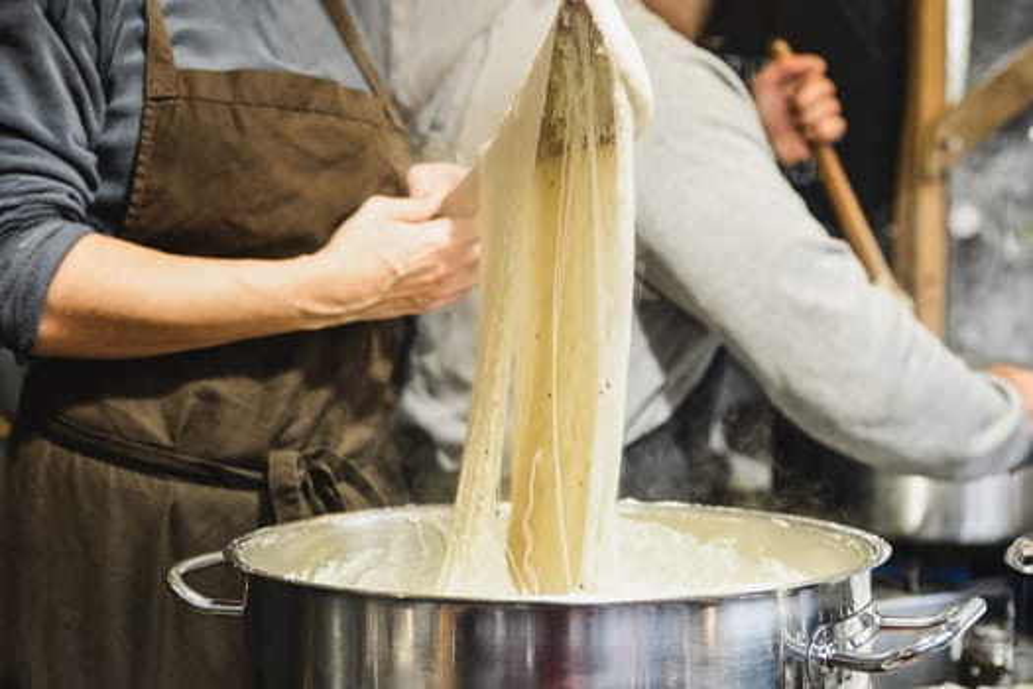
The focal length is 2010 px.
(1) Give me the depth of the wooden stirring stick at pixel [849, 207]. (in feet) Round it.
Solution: 6 feet
